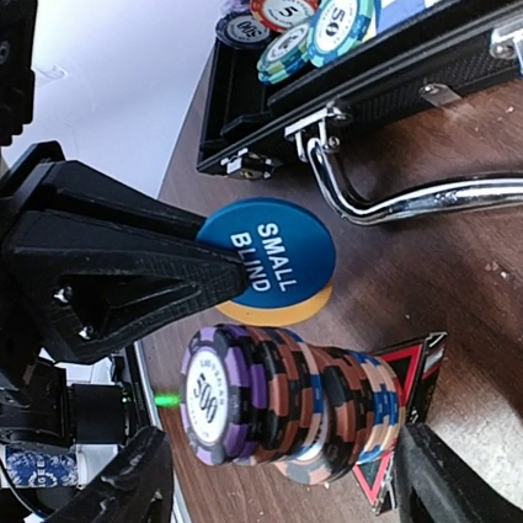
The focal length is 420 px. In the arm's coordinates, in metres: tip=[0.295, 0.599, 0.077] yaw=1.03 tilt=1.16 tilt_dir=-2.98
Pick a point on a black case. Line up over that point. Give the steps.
Black case: at (382, 83)
Where the gripper would land: (283, 448)
Offset right in the picture ≈ 0.022 m
Offset up in the picture ≈ 0.105 m
Picture right, in the arm's axes = (cos(yaw), sin(yaw)) = (cos(1.03), sin(1.03)) = (0.515, 0.857)
Picture up, in the arm's axes = (-sin(yaw), cos(yaw)) = (-0.857, 0.515)
Move = offset right × picture right + offset up × picture up = 0.022 × (0.515, 0.857) + 0.105 × (-0.857, 0.515) = (-0.079, 0.073) m
Goal = tip + move = (0.295, 0.599) + (-0.079, 0.073) = (0.216, 0.672) m
Distance to move = √((-0.079)² + 0.073²) = 0.108 m
Lined up before the move (within 0.02 m)? 0.108 ≥ 0.02, so no
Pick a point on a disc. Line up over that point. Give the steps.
Disc: at (346, 15)
Where the gripper would land: (283, 448)
Offset right in the picture ≈ 0.015 m
Offset up in the picture ≈ 0.144 m
Picture right, in the arm's axes = (cos(yaw), sin(yaw)) = (cos(1.03), sin(1.03)) = (0.515, 0.857)
Picture up, in the arm's axes = (-sin(yaw), cos(yaw)) = (-0.857, 0.515)
Move = offset right × picture right + offset up × picture up = 0.015 × (0.515, 0.857) + 0.144 × (-0.857, 0.515) = (-0.116, 0.087) m
Goal = tip + move = (0.295, 0.599) + (-0.116, 0.087) = (0.179, 0.686) m
Distance to move = √((-0.116)² + 0.087²) = 0.145 m
Lined up before the move (within 0.02 m)? 0.145 ≥ 0.02, so no
